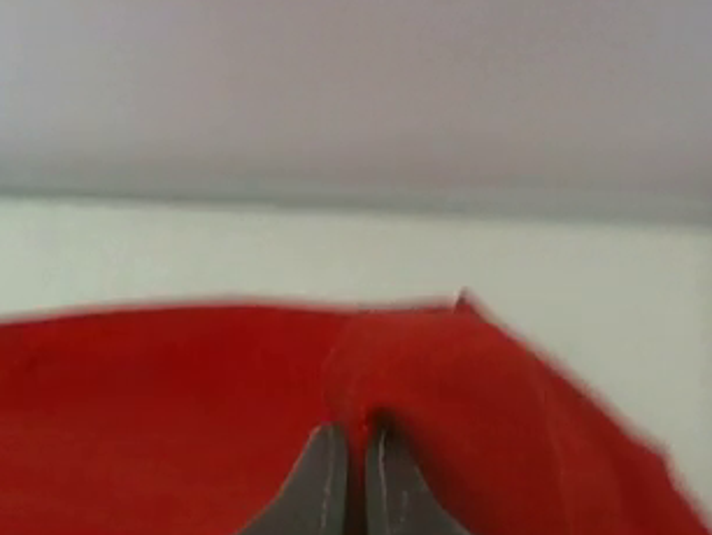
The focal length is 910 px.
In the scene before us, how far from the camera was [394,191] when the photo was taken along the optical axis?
761mm

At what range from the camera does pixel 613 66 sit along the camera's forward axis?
2.097ft

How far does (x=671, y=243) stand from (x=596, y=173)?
7.7 centimetres

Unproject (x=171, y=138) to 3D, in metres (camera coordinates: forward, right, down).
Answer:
(0.774, -0.155, -0.107)

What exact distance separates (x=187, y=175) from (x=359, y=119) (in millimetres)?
173

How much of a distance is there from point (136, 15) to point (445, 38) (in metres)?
0.233

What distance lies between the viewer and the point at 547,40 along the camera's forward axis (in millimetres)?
638

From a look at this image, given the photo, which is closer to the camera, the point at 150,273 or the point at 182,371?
the point at 182,371

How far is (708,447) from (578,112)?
258 mm

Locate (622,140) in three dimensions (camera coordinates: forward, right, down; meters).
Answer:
(0.679, 0.197, -0.092)

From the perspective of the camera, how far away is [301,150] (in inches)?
29.65

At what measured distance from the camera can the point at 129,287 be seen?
74.1 centimetres

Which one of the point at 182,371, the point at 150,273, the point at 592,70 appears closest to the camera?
the point at 182,371

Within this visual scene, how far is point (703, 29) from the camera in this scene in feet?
1.991

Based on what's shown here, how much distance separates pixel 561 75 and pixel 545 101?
0.077ft

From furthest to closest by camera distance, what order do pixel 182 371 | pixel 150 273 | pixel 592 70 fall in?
pixel 150 273
pixel 592 70
pixel 182 371

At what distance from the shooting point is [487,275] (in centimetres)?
69.2

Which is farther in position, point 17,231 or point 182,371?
point 17,231

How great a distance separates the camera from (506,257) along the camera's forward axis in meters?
0.701

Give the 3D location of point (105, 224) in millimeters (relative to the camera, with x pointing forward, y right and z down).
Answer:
(805, -219, -37)

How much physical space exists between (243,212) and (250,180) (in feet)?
0.093

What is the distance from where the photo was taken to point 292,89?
71.3cm

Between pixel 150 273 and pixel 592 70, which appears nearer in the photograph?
pixel 592 70
